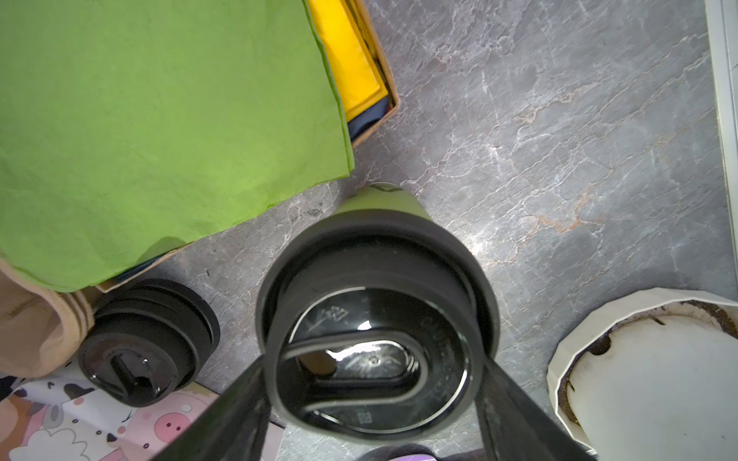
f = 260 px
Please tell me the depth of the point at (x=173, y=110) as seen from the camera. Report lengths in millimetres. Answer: 136 mm
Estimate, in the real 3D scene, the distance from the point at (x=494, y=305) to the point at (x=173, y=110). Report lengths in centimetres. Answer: 17.4 cm
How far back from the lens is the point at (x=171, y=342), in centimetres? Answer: 20.0 cm
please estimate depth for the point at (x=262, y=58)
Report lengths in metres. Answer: 0.126 m
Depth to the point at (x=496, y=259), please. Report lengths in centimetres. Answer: 20.5 cm
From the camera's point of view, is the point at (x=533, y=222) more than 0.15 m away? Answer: yes
